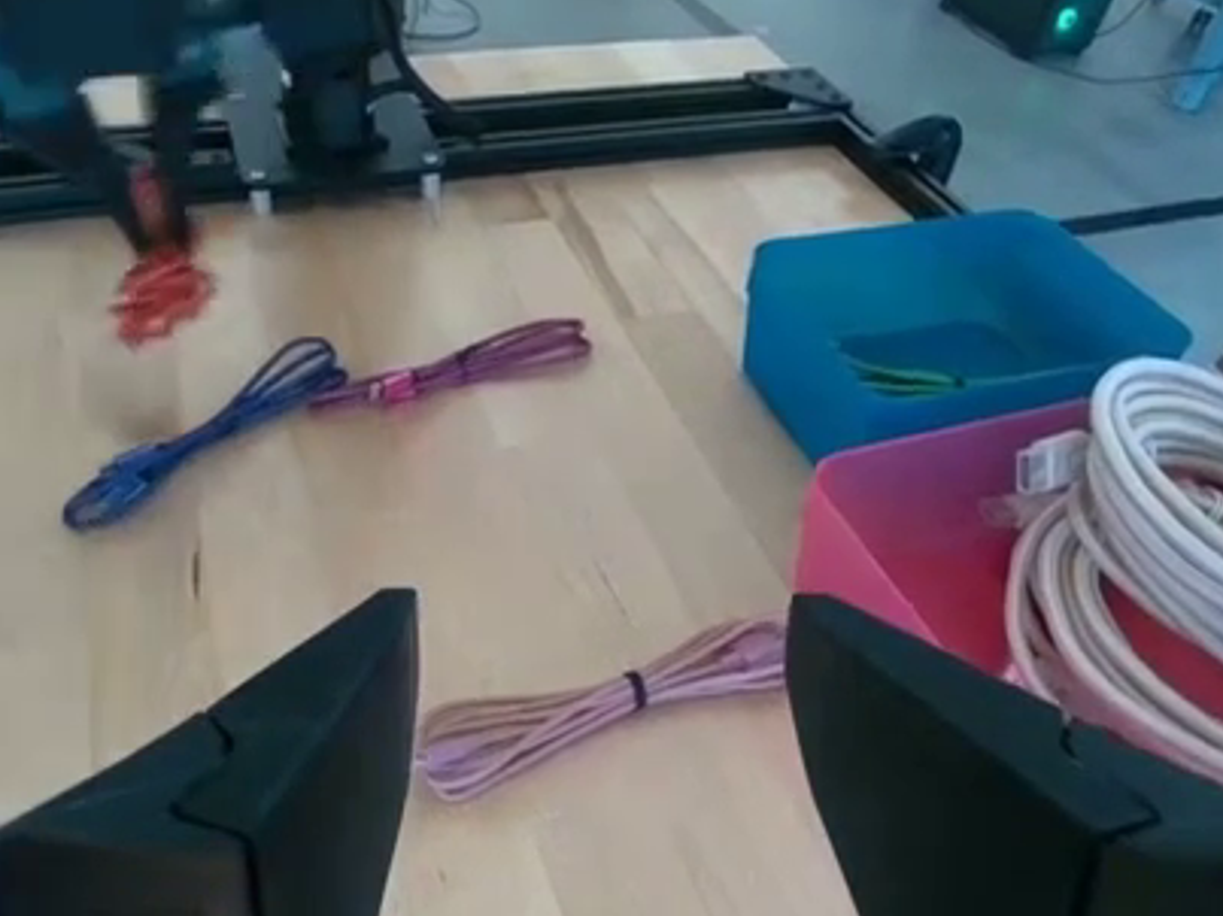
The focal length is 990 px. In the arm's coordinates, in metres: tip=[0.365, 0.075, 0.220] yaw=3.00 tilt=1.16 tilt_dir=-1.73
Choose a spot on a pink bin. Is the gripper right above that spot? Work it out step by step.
Pink bin: at (911, 544)
Where the gripper would land: below the image
Error right in the image: about 0.169 m
Error up in the image: about 0.219 m
Image right, in the arm's axes = (cos(yaw), sin(yaw)) = (cos(3.00), sin(3.00)) = (-0.990, 0.141)
Image up, in the arm's axes = (-sin(yaw), cos(yaw)) = (-0.141, -0.990)
Move = error right * image right + error up * image up = 0.169 * (-0.990, 0.141) + 0.219 * (-0.141, -0.990) = (-0.198, -0.193) m
New position = tip + move = (0.365, 0.075) + (-0.198, -0.193) = (0.167, -0.118) m
Length of the move = sqrt((-0.198)^2 + (-0.193)^2) = 0.277 m
Lined up (within 0.02 m)? 0.277 >= 0.02, so no
